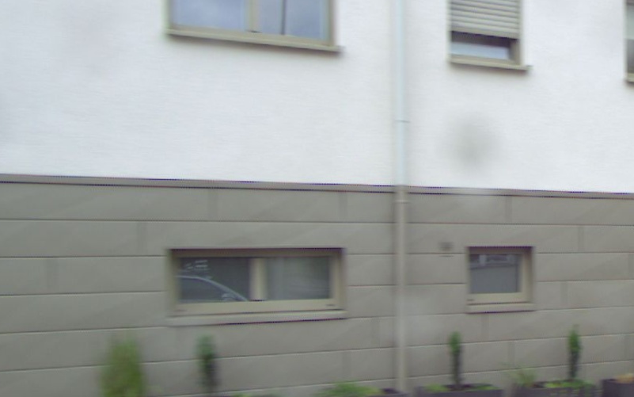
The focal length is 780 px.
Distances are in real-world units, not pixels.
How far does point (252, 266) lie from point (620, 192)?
415 centimetres

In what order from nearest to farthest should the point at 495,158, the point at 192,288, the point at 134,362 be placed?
the point at 134,362
the point at 192,288
the point at 495,158

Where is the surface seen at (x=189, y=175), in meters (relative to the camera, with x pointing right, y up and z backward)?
(-1.08, 0.18, -7.43)

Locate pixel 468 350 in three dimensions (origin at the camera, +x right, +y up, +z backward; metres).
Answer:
(1.55, -1.51, -7.91)

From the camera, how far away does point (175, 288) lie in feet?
24.9

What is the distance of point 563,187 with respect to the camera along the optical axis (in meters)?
8.31

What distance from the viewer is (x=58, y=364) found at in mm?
7103

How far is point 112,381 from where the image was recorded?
270 inches

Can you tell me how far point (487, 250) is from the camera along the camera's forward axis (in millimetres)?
8152

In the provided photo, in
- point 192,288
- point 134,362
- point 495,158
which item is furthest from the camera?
point 495,158

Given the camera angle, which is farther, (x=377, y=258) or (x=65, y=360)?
(x=377, y=258)

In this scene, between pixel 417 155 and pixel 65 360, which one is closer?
pixel 65 360

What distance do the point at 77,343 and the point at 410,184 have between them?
3.28 metres

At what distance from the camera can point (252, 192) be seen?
24.8ft

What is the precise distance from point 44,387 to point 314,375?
2.24 metres

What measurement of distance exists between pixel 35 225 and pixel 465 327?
397 centimetres

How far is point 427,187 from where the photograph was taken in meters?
7.92

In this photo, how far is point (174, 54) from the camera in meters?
7.51

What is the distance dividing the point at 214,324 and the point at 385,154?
7.41ft

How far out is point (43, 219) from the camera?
716 centimetres

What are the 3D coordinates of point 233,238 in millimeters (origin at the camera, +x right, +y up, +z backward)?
(-722, -358, -7491)

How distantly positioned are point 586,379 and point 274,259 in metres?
3.36
